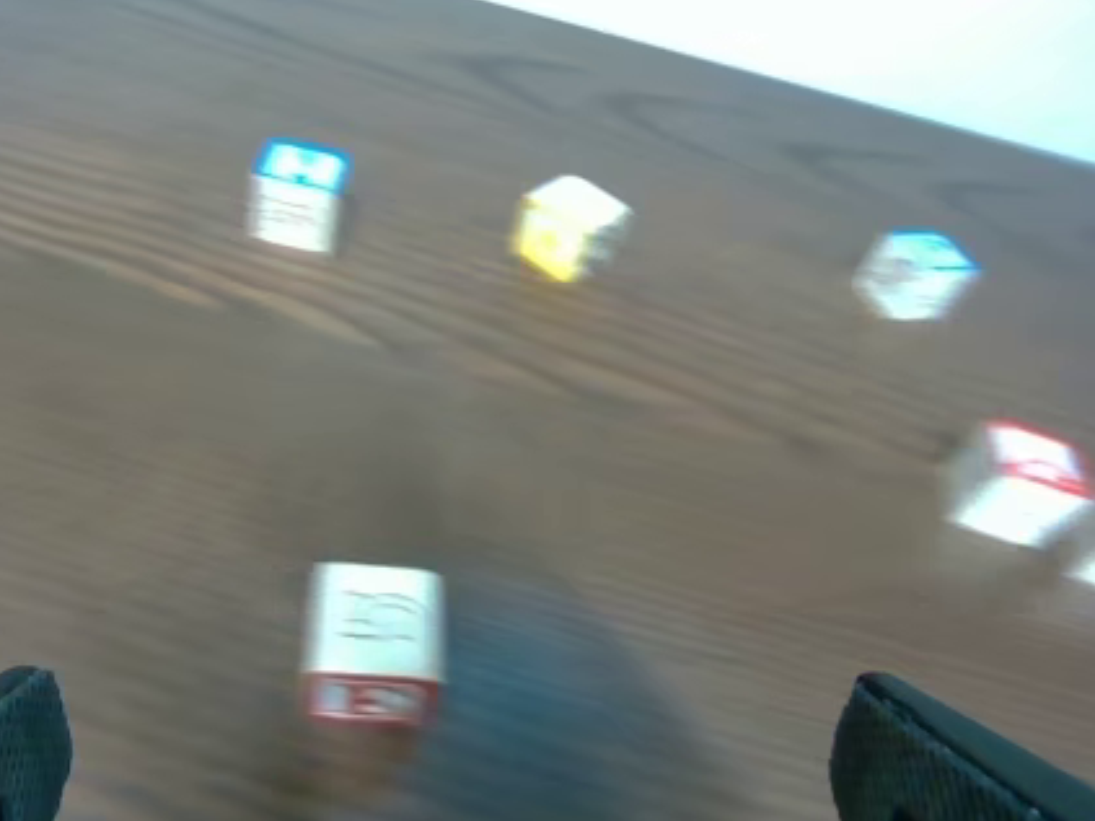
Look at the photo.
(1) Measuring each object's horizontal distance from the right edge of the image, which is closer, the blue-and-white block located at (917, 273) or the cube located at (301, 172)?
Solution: The blue-and-white block
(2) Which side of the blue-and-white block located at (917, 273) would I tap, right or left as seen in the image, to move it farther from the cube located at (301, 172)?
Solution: Left
